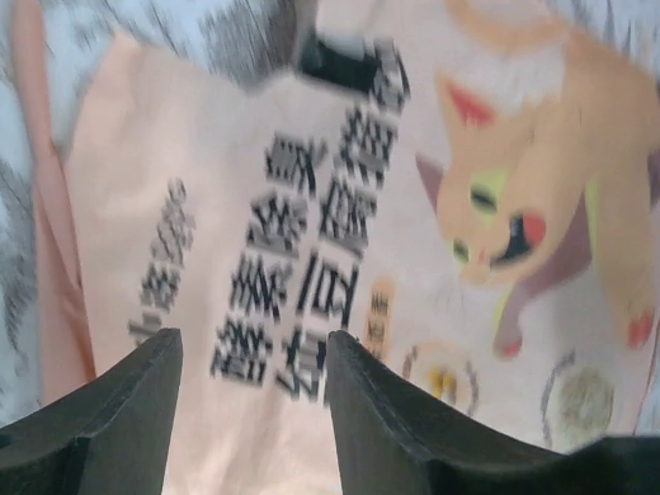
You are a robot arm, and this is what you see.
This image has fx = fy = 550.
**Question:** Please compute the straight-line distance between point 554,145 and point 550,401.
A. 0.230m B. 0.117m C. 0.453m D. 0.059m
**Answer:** B. 0.117m

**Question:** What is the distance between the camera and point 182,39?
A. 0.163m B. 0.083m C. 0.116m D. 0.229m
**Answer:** D. 0.229m

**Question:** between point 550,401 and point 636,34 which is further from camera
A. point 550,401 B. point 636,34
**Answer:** B. point 636,34

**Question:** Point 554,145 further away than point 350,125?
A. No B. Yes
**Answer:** B. Yes

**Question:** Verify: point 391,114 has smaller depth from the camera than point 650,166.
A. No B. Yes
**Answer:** B. Yes

